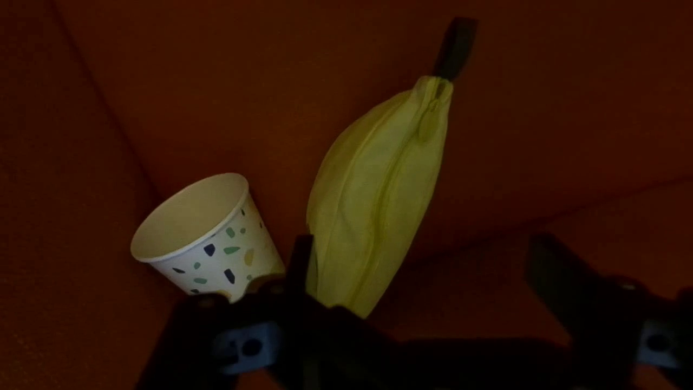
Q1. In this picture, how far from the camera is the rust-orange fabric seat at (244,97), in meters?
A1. 0.300m

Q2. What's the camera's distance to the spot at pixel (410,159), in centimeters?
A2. 25.8cm

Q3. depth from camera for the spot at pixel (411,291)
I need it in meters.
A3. 0.356m

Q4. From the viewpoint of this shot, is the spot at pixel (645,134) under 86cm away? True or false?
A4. true

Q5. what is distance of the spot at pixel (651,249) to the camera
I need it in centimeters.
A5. 33.7cm

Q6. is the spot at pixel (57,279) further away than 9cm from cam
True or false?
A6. true

